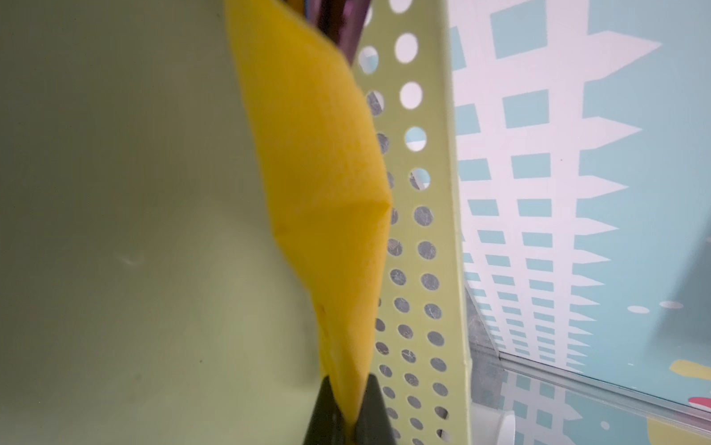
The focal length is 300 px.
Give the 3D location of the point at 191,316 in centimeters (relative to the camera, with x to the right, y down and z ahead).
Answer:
(-6.4, 3.4, 11.5)

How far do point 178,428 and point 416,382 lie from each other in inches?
4.32

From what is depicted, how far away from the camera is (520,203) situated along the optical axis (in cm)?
32.0

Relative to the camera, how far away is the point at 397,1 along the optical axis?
4.23 inches

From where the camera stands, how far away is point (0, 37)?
73 millimetres

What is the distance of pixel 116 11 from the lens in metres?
0.091

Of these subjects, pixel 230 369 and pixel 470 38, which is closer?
pixel 230 369

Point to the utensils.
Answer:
(346, 6)

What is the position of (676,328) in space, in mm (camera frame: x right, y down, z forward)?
(422, 130, 402)

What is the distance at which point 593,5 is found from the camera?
6.73 inches

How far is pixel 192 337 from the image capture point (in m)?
0.116

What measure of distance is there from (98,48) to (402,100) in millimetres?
101

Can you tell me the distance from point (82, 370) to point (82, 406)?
0.011 m

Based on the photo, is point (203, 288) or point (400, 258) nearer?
point (203, 288)

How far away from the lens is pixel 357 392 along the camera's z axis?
0.074 m

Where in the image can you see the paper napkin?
[321, 159]

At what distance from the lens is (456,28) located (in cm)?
20.5

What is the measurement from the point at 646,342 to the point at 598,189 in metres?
0.357

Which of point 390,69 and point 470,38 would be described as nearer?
point 390,69
